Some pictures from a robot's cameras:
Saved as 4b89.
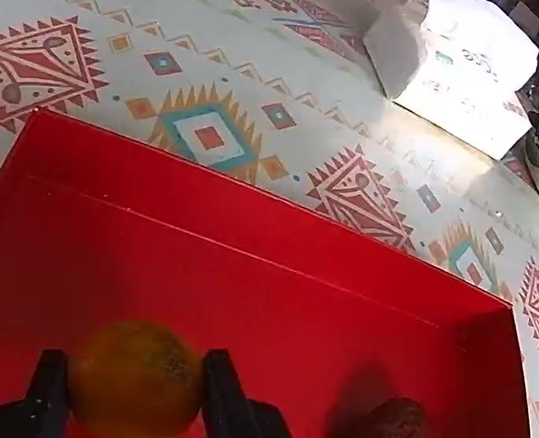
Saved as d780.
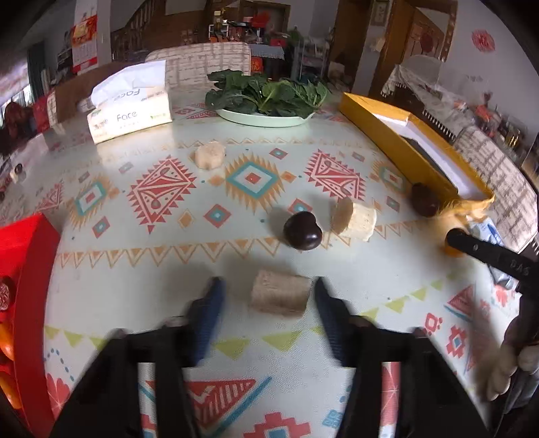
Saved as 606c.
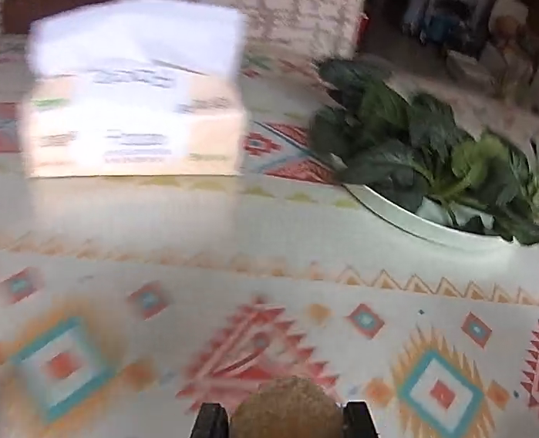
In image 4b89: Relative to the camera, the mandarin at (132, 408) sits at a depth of 9.6 cm.
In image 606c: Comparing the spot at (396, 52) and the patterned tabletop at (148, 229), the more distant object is the spot at (396, 52).
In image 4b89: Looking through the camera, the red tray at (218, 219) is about 18.2 cm away.
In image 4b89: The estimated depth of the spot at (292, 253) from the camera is 19.4 cm.
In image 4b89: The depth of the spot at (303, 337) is 18.7 cm.
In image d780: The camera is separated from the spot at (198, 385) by 8.8 cm.
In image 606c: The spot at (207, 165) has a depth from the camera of 30.8 cm.
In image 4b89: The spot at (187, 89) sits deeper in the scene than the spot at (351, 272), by 4.3 cm.
